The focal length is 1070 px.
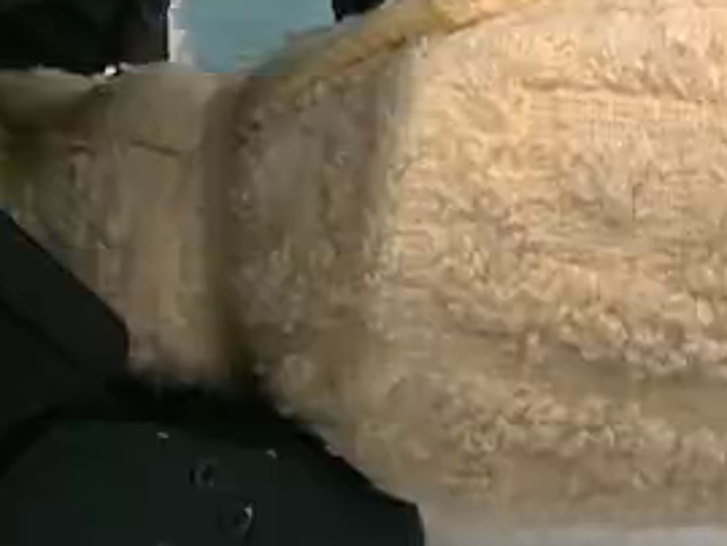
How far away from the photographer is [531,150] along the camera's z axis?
0.09 metres

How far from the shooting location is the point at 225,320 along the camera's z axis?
0.10 meters

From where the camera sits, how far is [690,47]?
9.0 cm

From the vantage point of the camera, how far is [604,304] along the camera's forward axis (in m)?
0.09

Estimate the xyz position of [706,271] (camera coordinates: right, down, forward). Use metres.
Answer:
(0.028, 0.000, 0.087)

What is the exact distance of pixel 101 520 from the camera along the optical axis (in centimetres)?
9.5

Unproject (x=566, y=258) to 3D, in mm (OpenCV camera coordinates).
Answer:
(17, -1, 89)

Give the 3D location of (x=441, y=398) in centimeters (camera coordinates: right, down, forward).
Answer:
(0.7, 1.1, 9.3)

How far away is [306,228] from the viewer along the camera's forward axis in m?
0.10

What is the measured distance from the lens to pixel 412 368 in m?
0.09

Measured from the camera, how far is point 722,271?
0.09m

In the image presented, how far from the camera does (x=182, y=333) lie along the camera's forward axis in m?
0.10
